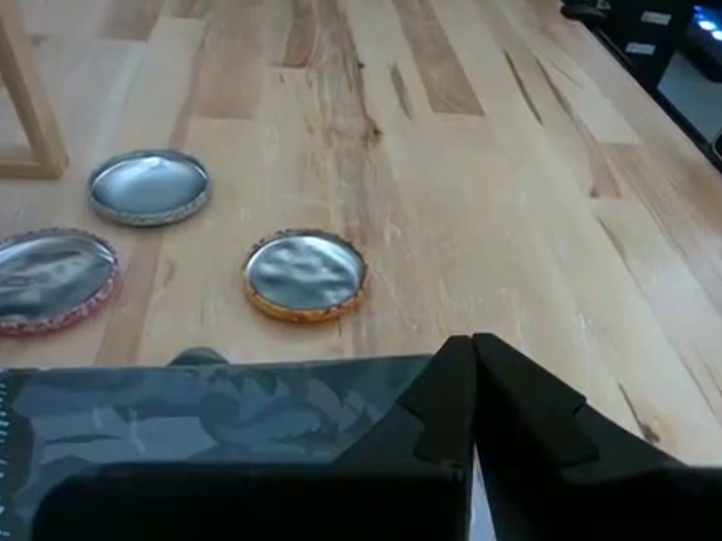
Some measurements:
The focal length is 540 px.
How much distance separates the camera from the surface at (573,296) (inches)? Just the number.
11.4
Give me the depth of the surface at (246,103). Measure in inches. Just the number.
15.4
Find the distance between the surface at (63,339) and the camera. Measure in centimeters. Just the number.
24.3
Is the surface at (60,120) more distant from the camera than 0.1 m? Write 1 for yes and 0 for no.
1
